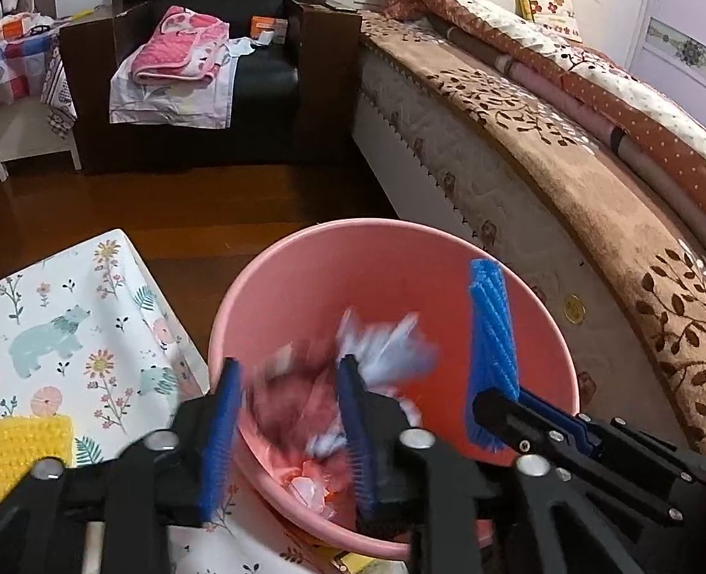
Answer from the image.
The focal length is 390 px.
Q: So which is further, the yellow sponge at pixel 31,448 or point 552,244? Tell me briefly.
A: Depth comparison of the yellow sponge at pixel 31,448 and point 552,244: the farther is point 552,244.
Q: Camera distance of the pink bin at pixel 358,230? Tell me briefly.
A: The distance from the camera to the pink bin at pixel 358,230 is 27.5 cm.
Q: Answer this for the image: point 396,276 closer to the camera than the bed at pixel 609,196? Answer yes or no.
A: Yes
Q: Is the camera more than 70 cm away from the black armchair at pixel 219,2? Answer yes or no.
A: Yes
Q: Point 199,499 is how far from the camera? Tell me briefly.
A: Relative to the camera, point 199,499 sits at a depth of 6.3 cm.
Q: Which one's nearer, point 399,549 or point 127,331? Tell me briefly.
A: Of point 127,331 and point 399,549, the one nearer the lens is point 399,549.
Q: the depth at point 450,212? Tell me briefly.
A: Looking through the camera, point 450,212 is about 76.1 cm away.
Q: I'd like the distance from the camera to point 31,447. Tell me briefly.
A: The distance from the camera to point 31,447 is 14.2 cm.
